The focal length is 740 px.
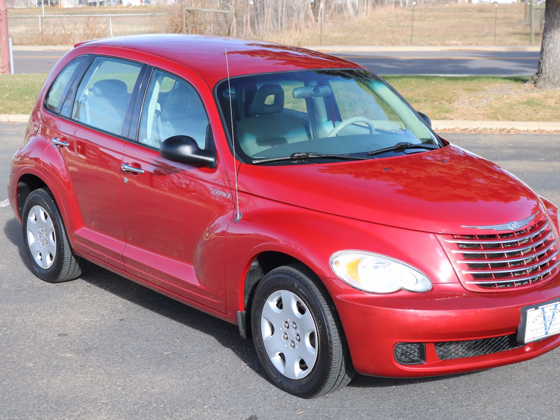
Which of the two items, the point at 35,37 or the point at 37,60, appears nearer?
the point at 37,60

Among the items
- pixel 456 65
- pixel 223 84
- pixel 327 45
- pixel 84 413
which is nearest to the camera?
pixel 84 413

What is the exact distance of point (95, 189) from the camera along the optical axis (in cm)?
519

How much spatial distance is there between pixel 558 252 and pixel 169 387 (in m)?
2.31

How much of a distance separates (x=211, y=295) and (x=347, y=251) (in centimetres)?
110

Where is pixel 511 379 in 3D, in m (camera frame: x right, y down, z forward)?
(1.33, 0.97, 4.25)

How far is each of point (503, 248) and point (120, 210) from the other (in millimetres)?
2538

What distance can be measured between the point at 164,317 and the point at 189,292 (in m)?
0.69

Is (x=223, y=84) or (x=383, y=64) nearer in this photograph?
(x=223, y=84)

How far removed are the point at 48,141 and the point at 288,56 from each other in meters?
1.96

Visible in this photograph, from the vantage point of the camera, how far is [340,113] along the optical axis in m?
4.91

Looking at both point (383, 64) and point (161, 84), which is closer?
point (161, 84)

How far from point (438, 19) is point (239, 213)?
43004mm

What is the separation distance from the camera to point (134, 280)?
16.7 ft

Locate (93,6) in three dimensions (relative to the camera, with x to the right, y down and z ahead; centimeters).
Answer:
(-1914, -2084, 7635)

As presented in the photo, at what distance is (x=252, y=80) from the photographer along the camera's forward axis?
15.4ft

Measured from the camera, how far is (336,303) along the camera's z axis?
3.66m

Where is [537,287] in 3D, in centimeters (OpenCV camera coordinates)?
(133, 40, 383)

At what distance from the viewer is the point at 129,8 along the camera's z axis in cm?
6904

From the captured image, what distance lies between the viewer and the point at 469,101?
1477cm

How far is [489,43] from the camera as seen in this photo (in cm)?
3093

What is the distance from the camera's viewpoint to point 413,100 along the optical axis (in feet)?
49.3

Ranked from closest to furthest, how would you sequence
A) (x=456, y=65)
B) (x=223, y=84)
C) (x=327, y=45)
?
(x=223, y=84) → (x=456, y=65) → (x=327, y=45)
